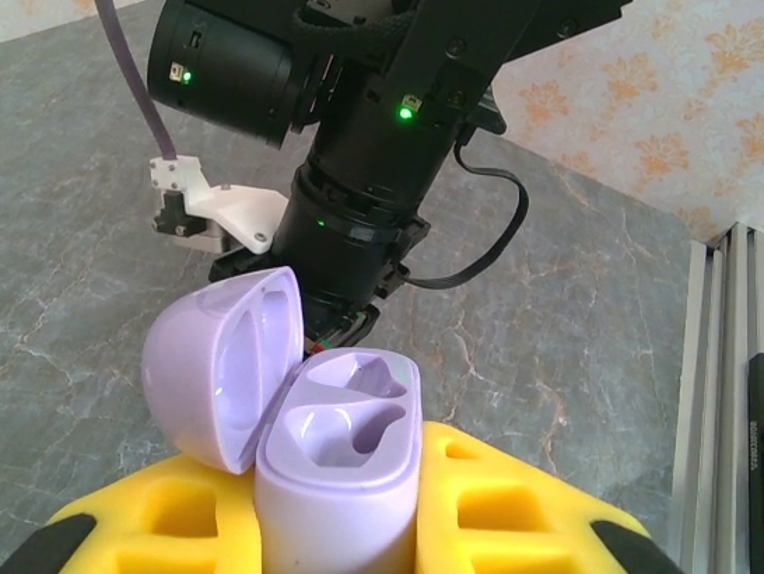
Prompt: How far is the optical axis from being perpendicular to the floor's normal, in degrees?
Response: 45

